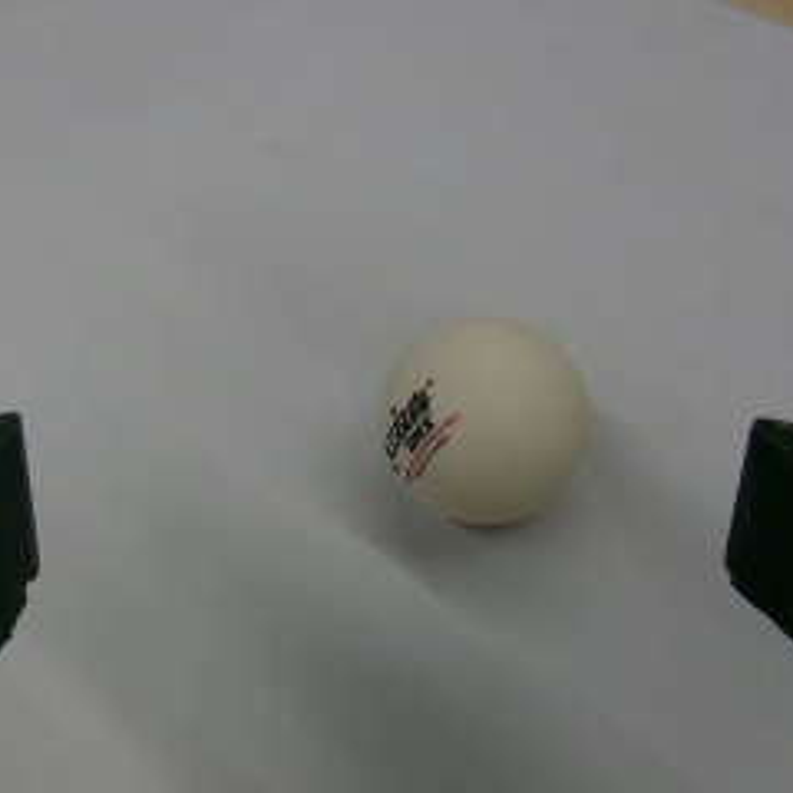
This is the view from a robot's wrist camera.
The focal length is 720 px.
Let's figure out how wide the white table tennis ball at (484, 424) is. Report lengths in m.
0.036

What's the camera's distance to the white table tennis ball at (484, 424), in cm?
12.2

